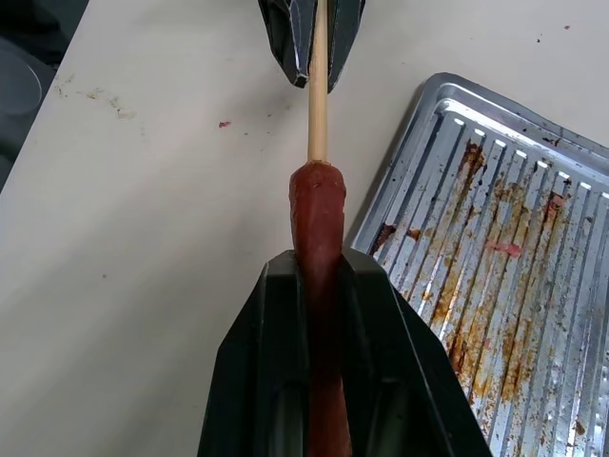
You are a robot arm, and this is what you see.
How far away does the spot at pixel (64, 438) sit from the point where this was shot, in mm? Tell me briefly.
The camera sees the spot at pixel (64, 438) at a depth of 144 mm.
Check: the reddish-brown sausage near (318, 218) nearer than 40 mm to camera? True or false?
false
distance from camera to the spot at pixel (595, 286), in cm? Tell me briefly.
Seen from the camera, the spot at pixel (595, 286) lies at a depth of 18.2 cm.
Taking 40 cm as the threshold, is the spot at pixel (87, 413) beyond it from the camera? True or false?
false
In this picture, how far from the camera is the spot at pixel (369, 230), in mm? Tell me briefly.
The spot at pixel (369, 230) appears at a camera distance of 174 mm.
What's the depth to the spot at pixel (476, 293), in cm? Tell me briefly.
The distance between the lens and the spot at pixel (476, 293) is 17.7 cm.
